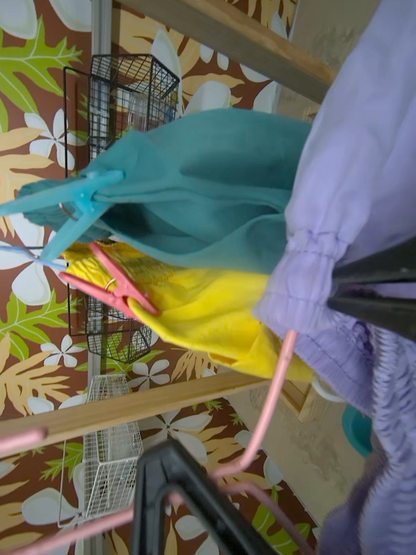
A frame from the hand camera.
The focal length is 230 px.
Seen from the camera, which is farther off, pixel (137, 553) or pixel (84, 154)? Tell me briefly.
When pixel (137, 553) and pixel (84, 154) are compared by camera distance, the farther is pixel (84, 154).
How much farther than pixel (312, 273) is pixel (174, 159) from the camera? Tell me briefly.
The distance from the camera to pixel (174, 159) exceeds that to pixel (312, 273) by 2.1 cm.
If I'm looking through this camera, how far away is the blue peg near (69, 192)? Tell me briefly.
In this image, the depth of the blue peg near (69, 192) is roughly 11.0 cm.
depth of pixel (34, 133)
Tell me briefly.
In camera coordinates, pixel (34, 133) has a depth of 47.0 cm.
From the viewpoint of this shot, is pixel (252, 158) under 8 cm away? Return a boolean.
false
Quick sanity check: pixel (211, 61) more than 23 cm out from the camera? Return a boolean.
true
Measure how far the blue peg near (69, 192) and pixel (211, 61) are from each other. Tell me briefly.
Pixel (211, 61) lies at a distance from the blue peg near (69, 192) of about 64.3 cm.
